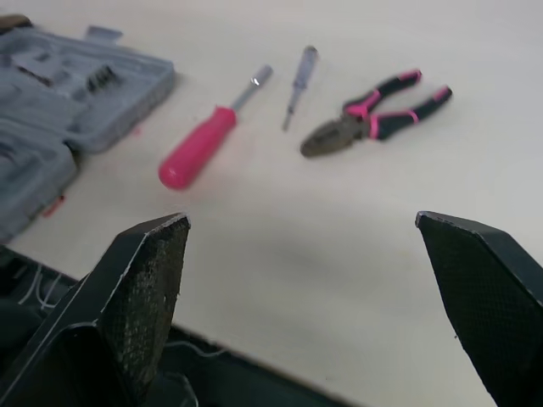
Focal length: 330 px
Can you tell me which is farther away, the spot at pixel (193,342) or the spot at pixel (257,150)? The spot at pixel (257,150)
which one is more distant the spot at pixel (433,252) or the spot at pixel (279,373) The spot at pixel (279,373)
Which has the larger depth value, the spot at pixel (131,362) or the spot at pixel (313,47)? The spot at pixel (313,47)
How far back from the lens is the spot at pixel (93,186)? ~9.3 inches
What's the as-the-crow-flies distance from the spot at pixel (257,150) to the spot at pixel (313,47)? ~6.6 inches
